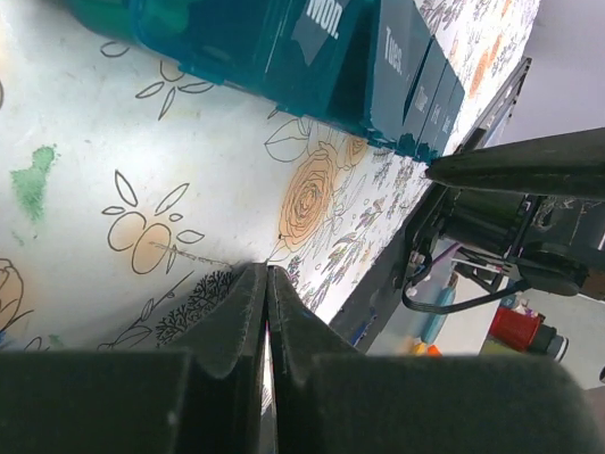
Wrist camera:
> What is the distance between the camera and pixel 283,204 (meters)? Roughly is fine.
0.15
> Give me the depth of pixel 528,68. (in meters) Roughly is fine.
0.60
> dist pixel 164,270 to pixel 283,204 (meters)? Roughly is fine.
0.05
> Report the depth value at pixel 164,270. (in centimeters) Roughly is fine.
11
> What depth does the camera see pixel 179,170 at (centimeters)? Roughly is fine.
10
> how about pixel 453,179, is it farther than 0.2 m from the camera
No.
